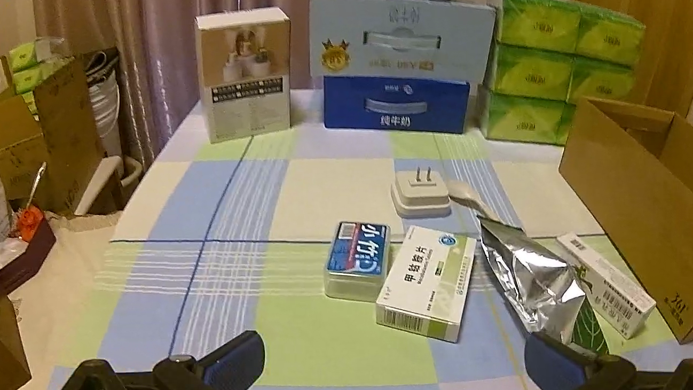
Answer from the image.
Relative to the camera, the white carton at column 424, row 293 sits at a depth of 13.1 inches.
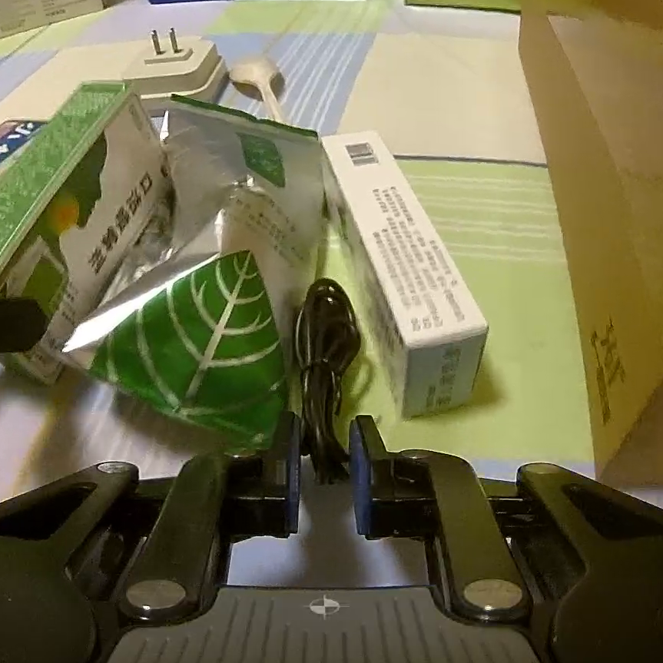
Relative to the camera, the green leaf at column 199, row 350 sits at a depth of 6.9 inches.
